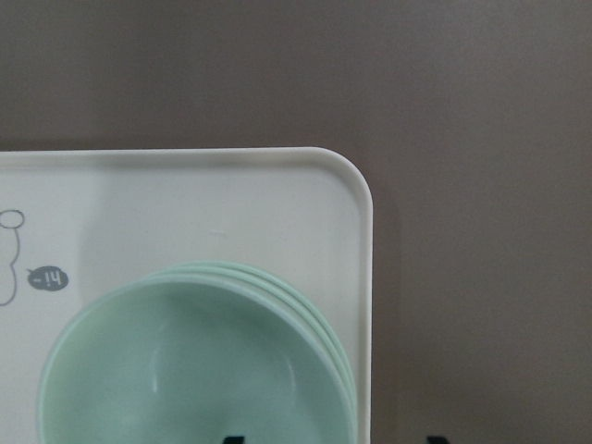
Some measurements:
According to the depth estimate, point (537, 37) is 22 centimetres from the camera.
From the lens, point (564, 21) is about 22 centimetres away.
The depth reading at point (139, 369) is 22 centimetres.
